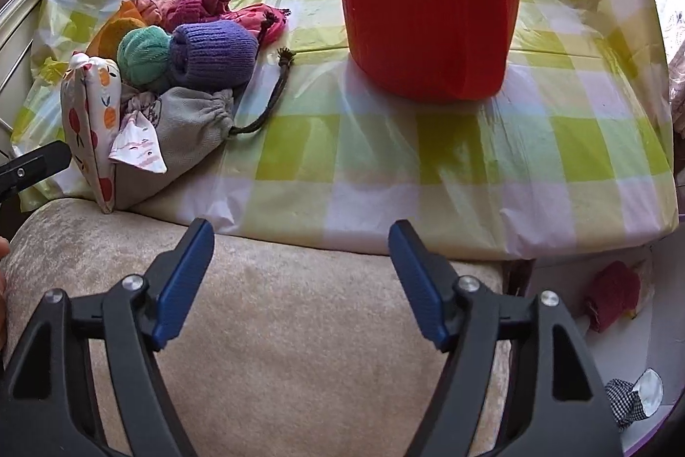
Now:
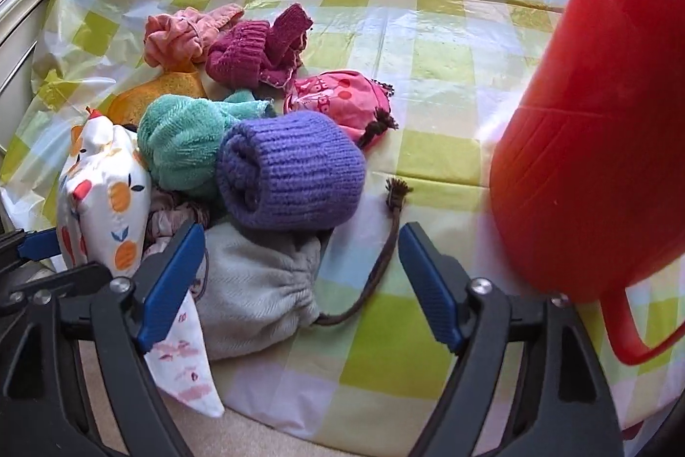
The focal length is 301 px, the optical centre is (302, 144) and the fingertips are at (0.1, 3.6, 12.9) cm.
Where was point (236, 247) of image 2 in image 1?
[177, 92]
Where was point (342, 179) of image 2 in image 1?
[236, 43]
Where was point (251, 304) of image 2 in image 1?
[185, 116]
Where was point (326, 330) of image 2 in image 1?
[241, 140]
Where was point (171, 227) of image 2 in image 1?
[139, 103]
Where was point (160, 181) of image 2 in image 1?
[132, 78]
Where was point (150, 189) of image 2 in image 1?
[122, 81]
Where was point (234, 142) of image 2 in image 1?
[174, 37]
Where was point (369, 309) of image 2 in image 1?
[270, 125]
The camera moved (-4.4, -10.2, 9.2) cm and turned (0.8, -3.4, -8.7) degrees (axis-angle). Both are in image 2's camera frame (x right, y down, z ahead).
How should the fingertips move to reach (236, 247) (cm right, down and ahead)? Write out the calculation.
In image 1: (177, 92)
Lens distortion: too large to triangulate
Estimated depth ≈ 13.6 cm
Right of the camera ≈ -3.2 cm
Down from the camera ≈ 4.9 cm
Offset = (right, down, depth) − fingertips = (-3.2, 4.9, 13.6) − (0.1, 3.6, 12.9) = (-3.3, 1.3, 0.7) cm
Is that point where the fingertips would close? maybe
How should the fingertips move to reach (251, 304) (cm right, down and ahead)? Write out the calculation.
In image 1: (185, 116)
Lens distortion: too large to triangulate
Estimated depth ≈ 12.2 cm
Right of the camera ≈ -2.3 cm
Down from the camera ≈ 7.3 cm
Offset = (right, down, depth) − fingertips = (-2.3, 7.3, 12.2) − (0.1, 3.6, 12.9) = (-2.4, 3.7, -0.7) cm
Is that point where the fingertips would close? no
